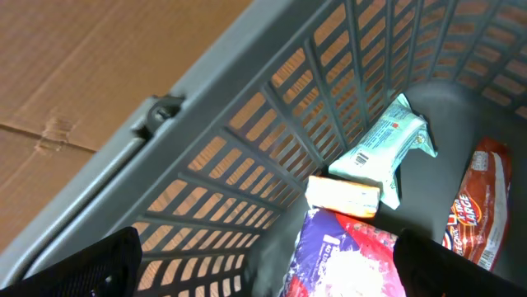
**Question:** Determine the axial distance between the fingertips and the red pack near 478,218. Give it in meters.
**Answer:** 0.136 m

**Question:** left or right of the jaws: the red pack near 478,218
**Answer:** right

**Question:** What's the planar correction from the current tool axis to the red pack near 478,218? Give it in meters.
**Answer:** 0.213 m to the right; 0.106 m down

